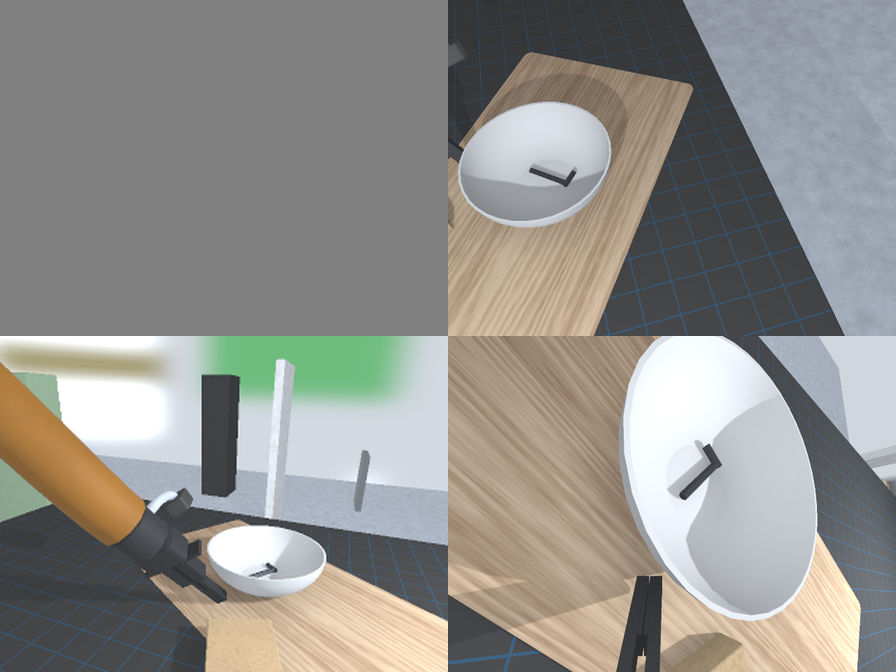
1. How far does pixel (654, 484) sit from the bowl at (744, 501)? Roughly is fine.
About 0.11 m.
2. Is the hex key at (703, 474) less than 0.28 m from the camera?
Yep.
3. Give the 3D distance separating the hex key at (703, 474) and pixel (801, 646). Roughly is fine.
About 0.26 m.
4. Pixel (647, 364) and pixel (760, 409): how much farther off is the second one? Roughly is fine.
About 0.09 m.
